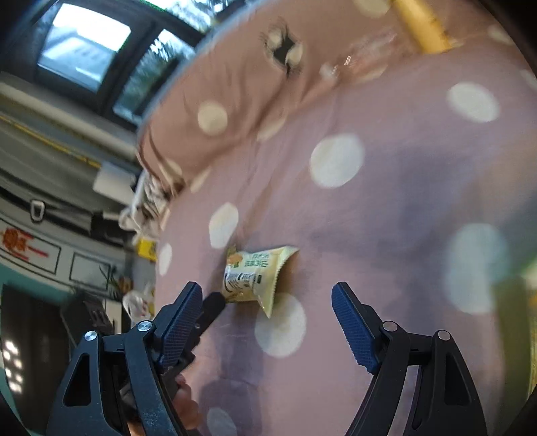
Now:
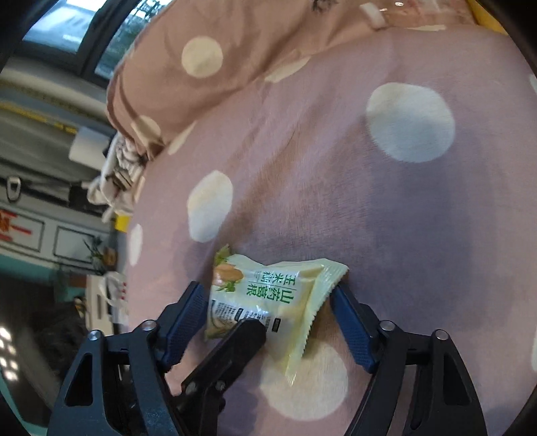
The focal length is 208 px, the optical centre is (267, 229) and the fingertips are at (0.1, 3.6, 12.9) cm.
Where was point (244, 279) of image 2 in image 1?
[243, 259]
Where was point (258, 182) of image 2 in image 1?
[252, 209]
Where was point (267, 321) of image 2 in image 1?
[254, 277]
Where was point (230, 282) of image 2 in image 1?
[236, 262]
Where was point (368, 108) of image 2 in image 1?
[311, 159]
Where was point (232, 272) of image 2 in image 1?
[237, 257]
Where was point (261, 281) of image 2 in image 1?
[252, 258]
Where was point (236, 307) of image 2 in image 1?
[238, 273]
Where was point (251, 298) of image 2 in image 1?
[247, 267]
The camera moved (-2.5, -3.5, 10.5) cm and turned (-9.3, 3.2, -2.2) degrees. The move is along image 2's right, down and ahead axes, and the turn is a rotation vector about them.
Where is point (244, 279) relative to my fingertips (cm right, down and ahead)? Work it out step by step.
Match in image 1: (243, 259)
Lens distortion: small
Corrected for the turn = (243, 259) rotated by (9.3, -3.2, 2.2) degrees = (231, 224)
Parallax in y = 224 - 279 = -55 px
Pixels from centre = 224 - 229 = -5 px
Depth = (focal length * move down - pixels from centre * move ahead) / parallax = (208 * (-3.5) - (-5) * 10.5) / (-55) = (-728 - (-52.5)) / (-55) = -675.5 / (-55) = 12.3 cm
Right of the camera = (x - centre x) * depth / focal length = (244 - 267) * 12.3 / 208 = -1.4 cm
Down from the camera = (y - centre y) * depth / focal length = (279 - 229) * 12.3 / 208 = 3.0 cm
Offset = (right, down, depth) - fingertips = (-1.4, 3.0, 12.3) - (0.1, 3.6, 12.9) = (-1.5, -0.6, -0.6) cm
Is that point where the fingertips would close? yes
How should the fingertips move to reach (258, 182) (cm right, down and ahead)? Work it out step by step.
Match in image 1: (252, 209)
Lens distortion: too large to triangulate
Depth: about 16.0 cm
Right of the camera = (x - centre x) * depth / focal length = (258 - 267) * 16.0 / 208 = -0.7 cm
Down from the camera = (y - centre y) * depth / focal length = (182 - 229) * 16.0 / 208 = -3.6 cm
Offset = (right, down, depth) - fingertips = (-0.7, -3.6, 16.0) - (0.1, 3.6, 12.9) = (-0.8, -7.2, 3.1) cm
Is that point where the fingertips would close? no
